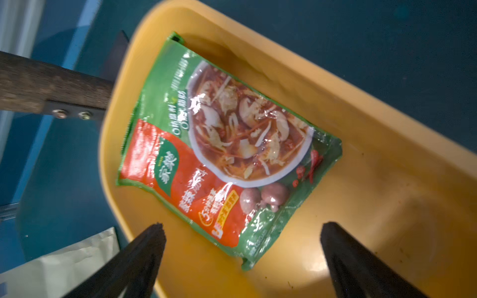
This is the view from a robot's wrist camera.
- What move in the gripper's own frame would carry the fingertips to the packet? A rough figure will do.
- Left: 0.01m, up: 0.02m and forward: 0.04m.
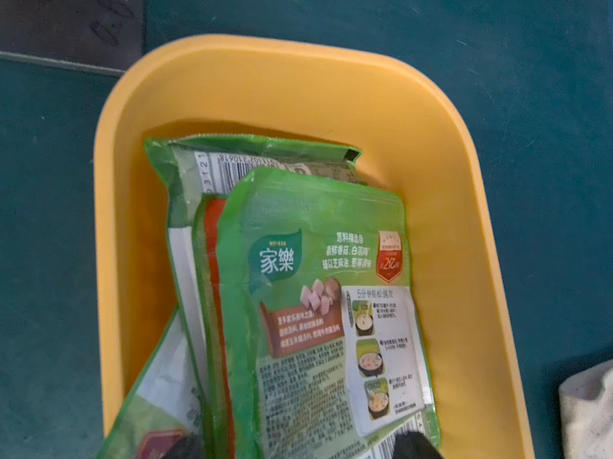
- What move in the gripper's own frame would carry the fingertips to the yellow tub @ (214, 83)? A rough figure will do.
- Left: 0.04m, up: 0.09m and forward: 0.10m.
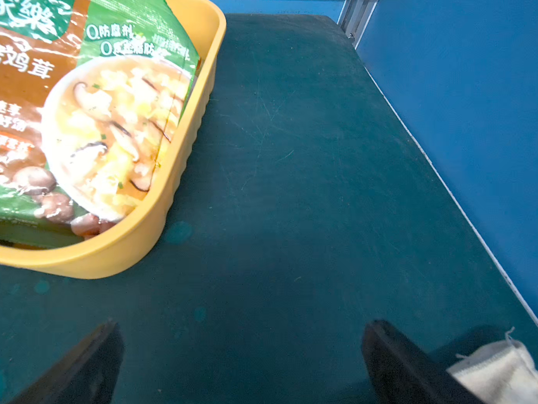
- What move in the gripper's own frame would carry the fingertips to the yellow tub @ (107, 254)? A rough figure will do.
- Left: 0.06m, up: 0.01m and forward: 0.04m.
